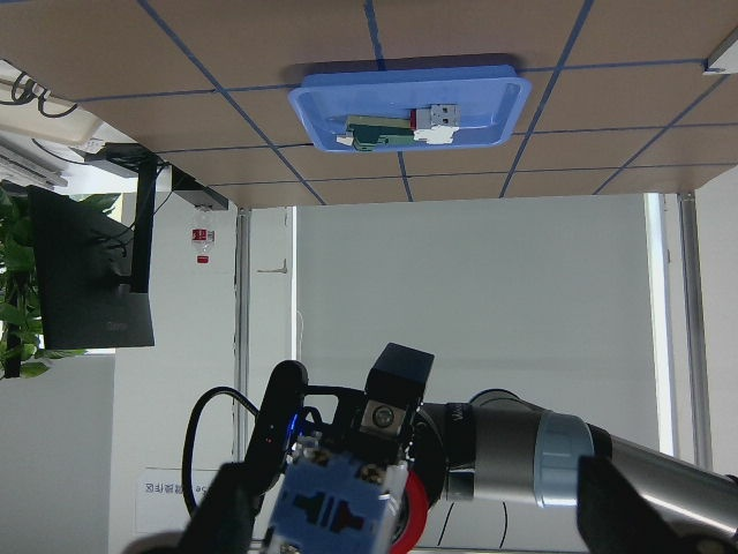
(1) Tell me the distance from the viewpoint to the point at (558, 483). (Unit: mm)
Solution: Approximately 410 millimeters.
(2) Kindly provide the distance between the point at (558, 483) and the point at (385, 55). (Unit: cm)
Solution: 53.3 centimeters
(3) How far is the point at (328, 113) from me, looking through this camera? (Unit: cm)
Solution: The point at (328, 113) sits about 85.7 centimeters away.
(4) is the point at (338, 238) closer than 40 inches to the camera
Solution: No.
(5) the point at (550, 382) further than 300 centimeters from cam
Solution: No.
